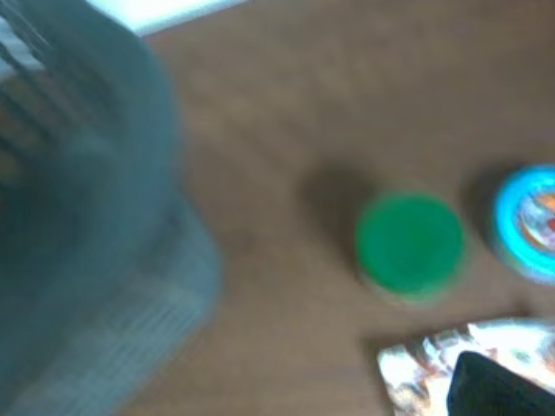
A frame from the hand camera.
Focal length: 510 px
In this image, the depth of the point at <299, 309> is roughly 42 cm.
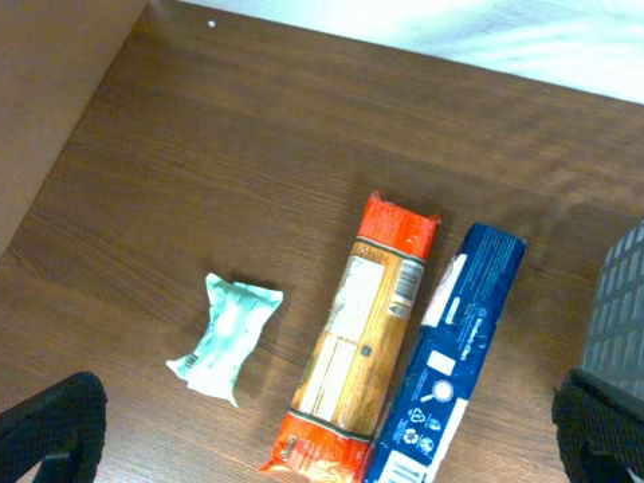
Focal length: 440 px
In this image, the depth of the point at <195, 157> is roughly 55 cm.
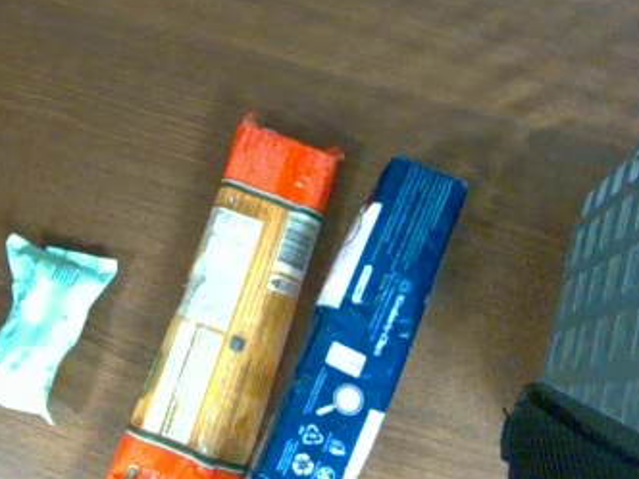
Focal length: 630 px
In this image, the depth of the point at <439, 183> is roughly 42 cm.
